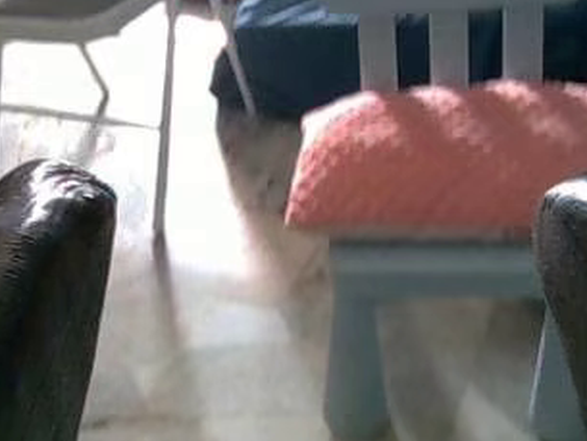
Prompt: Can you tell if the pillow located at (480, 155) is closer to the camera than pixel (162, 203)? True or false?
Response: true

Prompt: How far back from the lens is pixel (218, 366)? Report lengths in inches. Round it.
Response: I'd say 44 inches.

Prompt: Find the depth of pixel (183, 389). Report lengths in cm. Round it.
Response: Somewhere near 110 centimetres.

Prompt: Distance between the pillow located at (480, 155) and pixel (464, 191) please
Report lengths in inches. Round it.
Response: Around 2 inches.

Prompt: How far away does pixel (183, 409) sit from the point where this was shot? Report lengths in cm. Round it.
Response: Around 107 centimetres.

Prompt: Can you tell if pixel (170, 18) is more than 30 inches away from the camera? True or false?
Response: true

